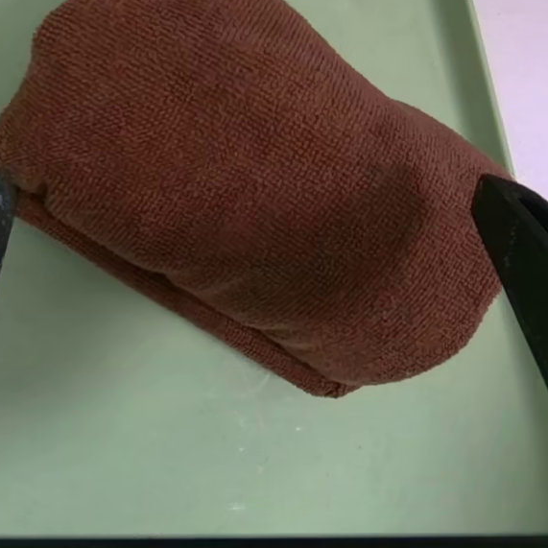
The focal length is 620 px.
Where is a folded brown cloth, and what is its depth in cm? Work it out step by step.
Location: (244, 194)
Edge pixels: (49, 14), (454, 354)
Size in pixels = sqrt((454 - 49)^2 + (354 - 14)^2) = 529 px
Real size: about 12.3 cm
Depth = focal length * real size / size in pixels = 620 * 12.3 / 529 = 14.4 cm
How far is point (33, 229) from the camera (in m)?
0.176
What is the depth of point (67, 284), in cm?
17.7
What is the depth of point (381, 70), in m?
0.215
